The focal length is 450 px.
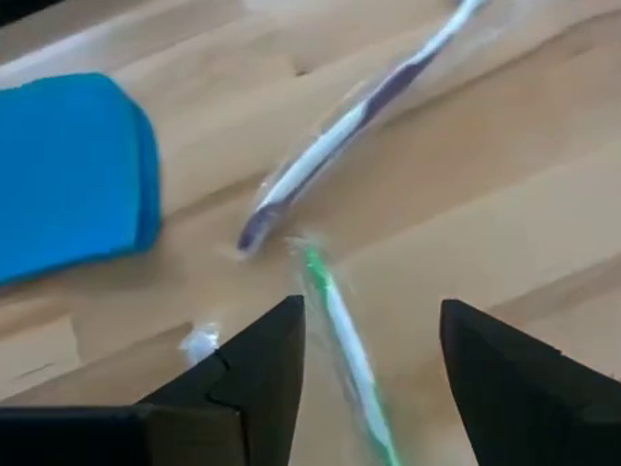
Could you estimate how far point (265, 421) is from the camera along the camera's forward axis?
71 mm

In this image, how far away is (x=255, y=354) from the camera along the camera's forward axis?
7.5cm

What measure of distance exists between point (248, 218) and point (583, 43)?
17.2 centimetres

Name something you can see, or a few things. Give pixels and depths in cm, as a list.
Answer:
- blue lid (14, 180): 21.4 cm
- purple toothbrush (350, 125): 19.4 cm
- wrapped green toothbrush (343, 336): 18.5 cm

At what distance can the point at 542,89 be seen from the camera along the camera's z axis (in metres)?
0.194

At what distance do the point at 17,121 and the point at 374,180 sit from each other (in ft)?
0.575

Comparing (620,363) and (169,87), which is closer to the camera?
(620,363)

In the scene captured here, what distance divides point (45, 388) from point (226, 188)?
118mm

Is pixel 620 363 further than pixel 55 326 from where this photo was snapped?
No

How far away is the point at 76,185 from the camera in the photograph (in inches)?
8.23

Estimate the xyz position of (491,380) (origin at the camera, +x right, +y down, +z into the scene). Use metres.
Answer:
(0.033, 0.027, 0.078)

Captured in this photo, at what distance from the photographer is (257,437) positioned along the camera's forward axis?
0.219ft

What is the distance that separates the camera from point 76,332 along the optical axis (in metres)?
0.202

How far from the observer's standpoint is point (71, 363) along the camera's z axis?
19.9 centimetres

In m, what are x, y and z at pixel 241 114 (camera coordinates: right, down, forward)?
(-0.032, -0.056, 0.212)

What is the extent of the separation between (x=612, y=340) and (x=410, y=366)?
0.266 feet

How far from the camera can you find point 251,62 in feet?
0.713
